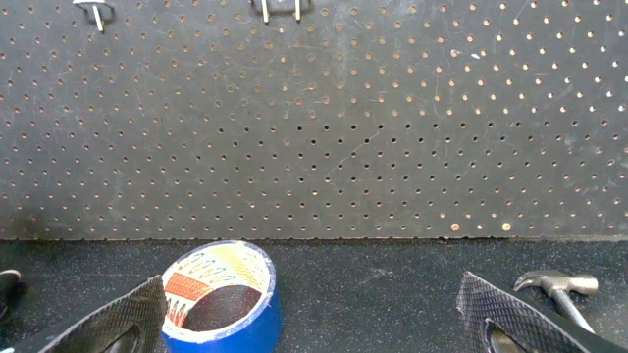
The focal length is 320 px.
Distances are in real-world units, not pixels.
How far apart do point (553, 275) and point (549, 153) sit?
108 millimetres

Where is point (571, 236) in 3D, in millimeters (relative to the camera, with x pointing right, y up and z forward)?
(259, -57, 319)

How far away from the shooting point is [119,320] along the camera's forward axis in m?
0.07

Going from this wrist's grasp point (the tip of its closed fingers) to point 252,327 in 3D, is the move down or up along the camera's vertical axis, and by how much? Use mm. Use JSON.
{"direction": "down", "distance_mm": 64}

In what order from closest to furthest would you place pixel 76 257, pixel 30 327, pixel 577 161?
pixel 30 327, pixel 577 161, pixel 76 257

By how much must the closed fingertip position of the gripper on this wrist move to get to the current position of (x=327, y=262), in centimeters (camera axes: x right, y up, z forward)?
(1.4, -4.9, 21.1)

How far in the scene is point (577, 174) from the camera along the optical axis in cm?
29.7

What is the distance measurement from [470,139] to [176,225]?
0.31m

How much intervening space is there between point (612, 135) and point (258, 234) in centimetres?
34.2

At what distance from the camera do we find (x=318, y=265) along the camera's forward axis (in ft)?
1.01

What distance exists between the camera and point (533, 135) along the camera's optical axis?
0.29m

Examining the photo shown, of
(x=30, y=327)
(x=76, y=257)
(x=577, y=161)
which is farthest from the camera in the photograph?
(x=76, y=257)

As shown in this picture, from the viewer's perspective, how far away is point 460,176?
306 mm

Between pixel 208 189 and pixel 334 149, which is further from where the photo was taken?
pixel 208 189

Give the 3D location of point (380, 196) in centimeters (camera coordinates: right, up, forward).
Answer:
(6.7, -1.7, 31.7)

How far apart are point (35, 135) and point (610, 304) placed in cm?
54.3

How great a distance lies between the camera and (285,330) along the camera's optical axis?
0.821 feet

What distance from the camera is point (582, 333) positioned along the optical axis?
6.4 cm

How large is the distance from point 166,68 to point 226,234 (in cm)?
17.4

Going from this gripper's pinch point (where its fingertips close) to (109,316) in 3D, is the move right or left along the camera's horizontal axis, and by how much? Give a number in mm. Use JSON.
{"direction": "left", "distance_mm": 46}

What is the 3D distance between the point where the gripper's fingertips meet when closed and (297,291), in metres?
0.20

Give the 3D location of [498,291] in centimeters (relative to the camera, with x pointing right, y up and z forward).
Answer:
(4.8, -2.9, 8.2)

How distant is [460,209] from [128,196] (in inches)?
13.40

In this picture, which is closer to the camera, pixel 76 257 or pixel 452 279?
pixel 452 279

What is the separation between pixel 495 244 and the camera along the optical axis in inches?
12.55

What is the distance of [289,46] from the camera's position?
281 millimetres
